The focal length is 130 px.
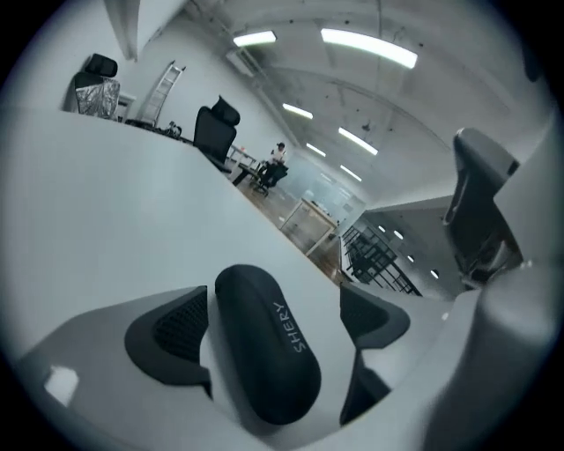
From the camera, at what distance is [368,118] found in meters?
2.44

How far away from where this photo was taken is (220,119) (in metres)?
0.93

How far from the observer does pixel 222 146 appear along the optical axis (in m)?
1.13

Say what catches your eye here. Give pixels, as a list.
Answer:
- case (269,353)

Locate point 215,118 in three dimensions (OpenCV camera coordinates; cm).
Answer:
(-52.2, -86.6, 87.4)

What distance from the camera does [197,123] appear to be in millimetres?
774

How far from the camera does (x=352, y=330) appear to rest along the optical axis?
64mm

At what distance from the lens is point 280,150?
3915 millimetres

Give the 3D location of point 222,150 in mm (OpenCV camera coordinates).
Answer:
(-549, -715, 1157)

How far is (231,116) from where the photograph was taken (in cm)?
98.9

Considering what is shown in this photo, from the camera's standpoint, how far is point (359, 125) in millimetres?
2923
